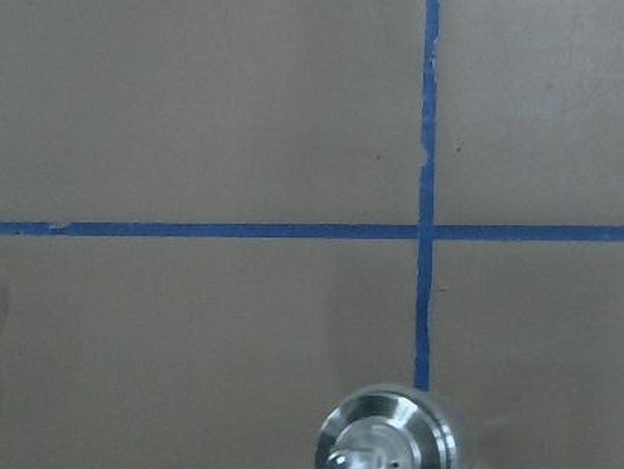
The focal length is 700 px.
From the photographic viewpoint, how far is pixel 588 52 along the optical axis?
45.6 centimetres

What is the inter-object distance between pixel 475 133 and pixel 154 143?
0.757 feet

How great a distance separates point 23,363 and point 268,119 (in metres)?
0.237

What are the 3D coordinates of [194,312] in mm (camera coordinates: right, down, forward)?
(-78, 52, 483)

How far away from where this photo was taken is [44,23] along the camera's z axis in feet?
1.861

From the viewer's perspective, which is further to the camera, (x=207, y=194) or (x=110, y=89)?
(x=110, y=89)

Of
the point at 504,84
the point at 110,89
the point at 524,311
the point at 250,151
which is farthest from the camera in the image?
the point at 110,89

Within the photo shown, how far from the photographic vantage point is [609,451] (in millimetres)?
402

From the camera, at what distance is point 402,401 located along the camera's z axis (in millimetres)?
344

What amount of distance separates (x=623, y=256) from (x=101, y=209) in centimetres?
35.7

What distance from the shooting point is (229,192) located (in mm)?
496

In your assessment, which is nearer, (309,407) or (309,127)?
(309,407)

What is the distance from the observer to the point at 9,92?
1.837 feet

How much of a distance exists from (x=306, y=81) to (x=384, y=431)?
26.5 centimetres

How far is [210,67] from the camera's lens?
52.3cm

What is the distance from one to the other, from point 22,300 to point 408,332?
0.273 metres

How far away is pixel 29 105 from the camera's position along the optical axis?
55.2 cm

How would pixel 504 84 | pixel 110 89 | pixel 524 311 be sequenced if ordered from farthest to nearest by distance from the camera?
pixel 110 89, pixel 504 84, pixel 524 311

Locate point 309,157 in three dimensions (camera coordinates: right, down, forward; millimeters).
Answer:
(-1, -53, 488)

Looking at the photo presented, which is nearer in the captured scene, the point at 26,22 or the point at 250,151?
the point at 250,151

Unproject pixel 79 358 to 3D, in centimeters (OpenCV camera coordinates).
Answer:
(-15.6, 8.3, 49.5)

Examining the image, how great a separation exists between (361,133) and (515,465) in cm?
23.3

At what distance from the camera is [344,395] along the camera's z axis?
44.6 cm
